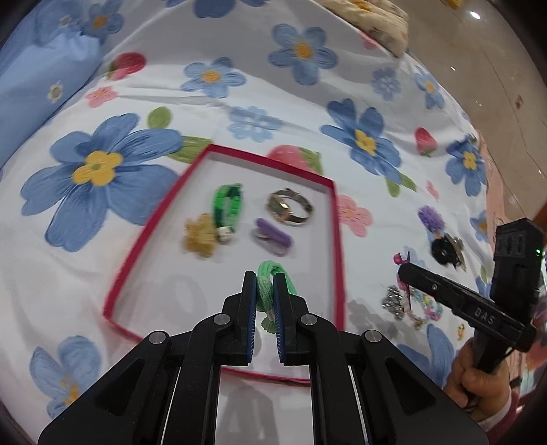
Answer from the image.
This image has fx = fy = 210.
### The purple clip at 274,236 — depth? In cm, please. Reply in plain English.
The purple clip at 274,236 is at a depth of 23.5 cm.

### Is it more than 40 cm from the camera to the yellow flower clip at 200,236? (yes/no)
no

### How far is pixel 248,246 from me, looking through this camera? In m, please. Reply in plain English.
Looking through the camera, pixel 248,246 is about 0.238 m away.

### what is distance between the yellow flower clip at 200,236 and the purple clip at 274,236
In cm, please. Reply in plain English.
A straight line from the yellow flower clip at 200,236 to the purple clip at 274,236 would be 8.0 cm long.

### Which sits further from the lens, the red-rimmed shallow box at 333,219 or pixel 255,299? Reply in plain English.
Checking pixel 255,299 against the red-rimmed shallow box at 333,219, the farther from the camera turns out to be the red-rimmed shallow box at 333,219.

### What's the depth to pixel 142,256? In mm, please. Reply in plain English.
From the viewpoint of this photo, pixel 142,256 is 184 mm away.

